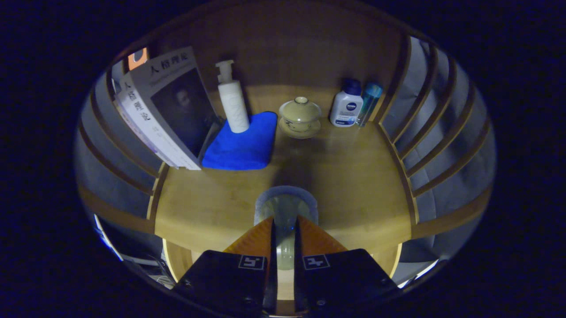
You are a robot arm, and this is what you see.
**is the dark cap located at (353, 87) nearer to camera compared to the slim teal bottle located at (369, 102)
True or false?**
True

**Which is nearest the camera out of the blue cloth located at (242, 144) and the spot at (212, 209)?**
The spot at (212, 209)

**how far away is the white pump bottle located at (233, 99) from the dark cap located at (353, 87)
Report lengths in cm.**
22.6 centimetres

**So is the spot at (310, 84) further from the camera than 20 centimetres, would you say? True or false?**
True

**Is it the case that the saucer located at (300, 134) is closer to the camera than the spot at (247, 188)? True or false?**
False

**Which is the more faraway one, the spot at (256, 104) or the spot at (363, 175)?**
The spot at (256, 104)

